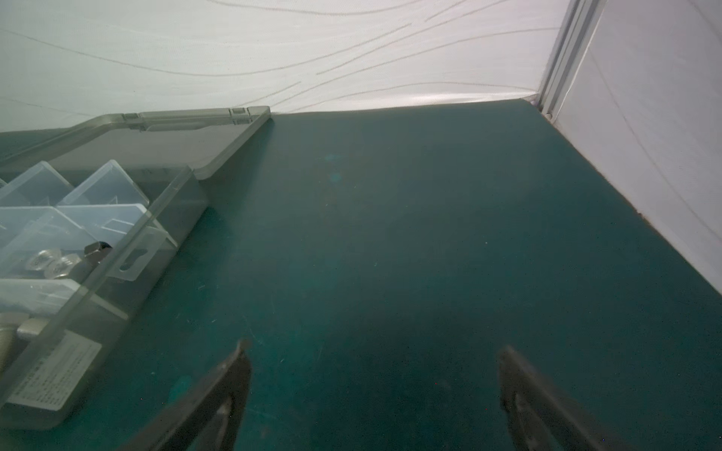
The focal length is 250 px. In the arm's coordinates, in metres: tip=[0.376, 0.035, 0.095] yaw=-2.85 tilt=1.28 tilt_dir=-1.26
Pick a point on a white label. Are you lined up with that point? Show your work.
White label: at (71, 357)
Spot straight below the gripper: (375, 415)
Error right in the image: about -0.187 m
Error up in the image: about 0.026 m
Image right, in the arm's axes = (cos(yaw), sin(yaw)) = (cos(-2.85), sin(-2.85)) = (-0.958, -0.287)
Image up, in the arm's axes = (-sin(yaw), cos(yaw)) = (0.287, -0.958)
Move = error right * image right + error up * image up = -0.187 * (-0.958, -0.287) + 0.026 * (0.287, -0.958) = (0.187, 0.029) m
New position = tip + move = (0.376, 0.035) + (0.187, 0.029) = (0.563, 0.064) m
Length of the move = sqrt(0.187^2 + 0.029^2) = 0.189 m
Lined up (within 0.02 m)? 0.189 >= 0.02, so no
